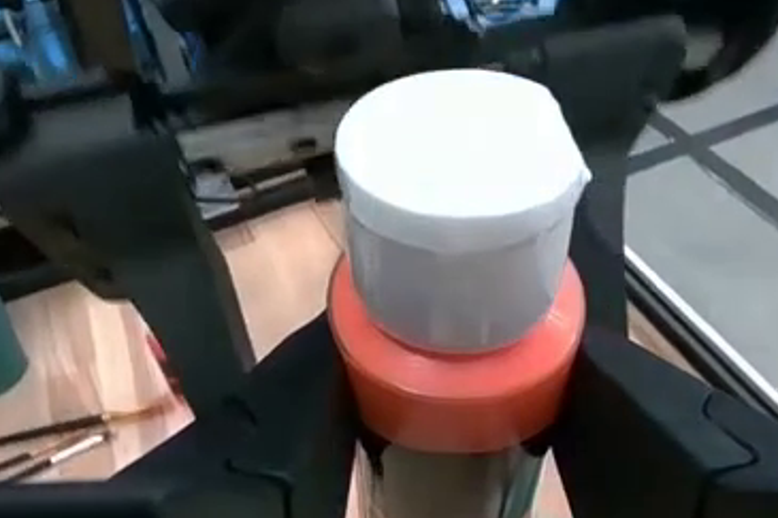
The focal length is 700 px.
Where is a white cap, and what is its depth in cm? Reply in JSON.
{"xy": [465, 173], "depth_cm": 6.8}
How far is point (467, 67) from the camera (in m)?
0.15
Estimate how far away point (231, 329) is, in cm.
12.4
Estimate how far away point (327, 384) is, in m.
0.08
